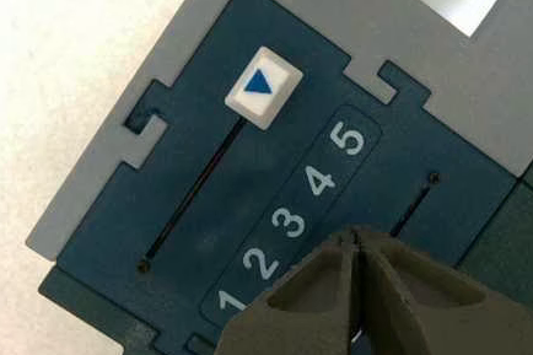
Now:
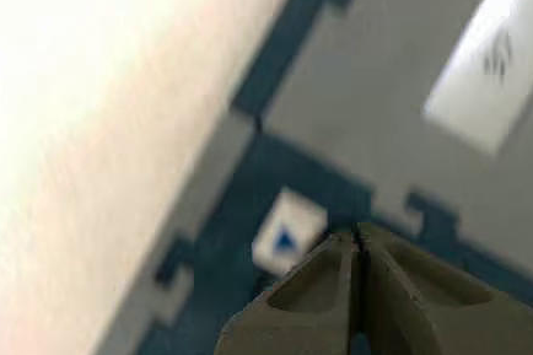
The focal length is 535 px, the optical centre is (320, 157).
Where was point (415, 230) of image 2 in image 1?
[387, 98]
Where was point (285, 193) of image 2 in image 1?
[264, 49]
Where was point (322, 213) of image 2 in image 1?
[299, 70]
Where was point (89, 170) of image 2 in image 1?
[72, 10]
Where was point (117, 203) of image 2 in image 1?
[97, 46]
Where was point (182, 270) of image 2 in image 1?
[155, 117]
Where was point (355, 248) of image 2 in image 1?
on the gripper
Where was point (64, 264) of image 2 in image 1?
[38, 103]
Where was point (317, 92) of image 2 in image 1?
out of view
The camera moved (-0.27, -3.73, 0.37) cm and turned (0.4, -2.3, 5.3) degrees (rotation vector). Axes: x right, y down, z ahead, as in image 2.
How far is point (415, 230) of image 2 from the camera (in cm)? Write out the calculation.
In image 1: (387, 98)
Lens distortion: small
Corrected for the turn = (387, 98) rotated by (-0.4, 2.3, -5.3) degrees = (403, 94)
Parallax in y = 94 - 230 = -136 px
Pixels from centre = 94 - 157 = -63 px
Depth = (focal length * move down - pixels from centre * move ahead) / parallax = (535 * (-3.73) - (-63) * 0.37) / (-136) = (-1995.55 - (-23.31)) / (-136) = -1972.24 / (-136) = 14.5 cm
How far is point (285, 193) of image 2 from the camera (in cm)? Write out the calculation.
In image 1: (264, 49)
Lens distortion: small
Corrected for the turn = (264, 49) rotated by (-0.4, 2.3, -5.3) degrees = (276, 58)
Parallax in y = 58 - 193 = -135 px
Pixels from centre = 58 - 157 = -99 px
Depth = (focal length * move down - pixels from centre * move ahead) / parallax = (535 * (-3.73) - (-99) * 0.37) / (-135) = (-1995.55 - (-36.63)) / (-135) = -1958.92 / (-135) = 14.5 cm
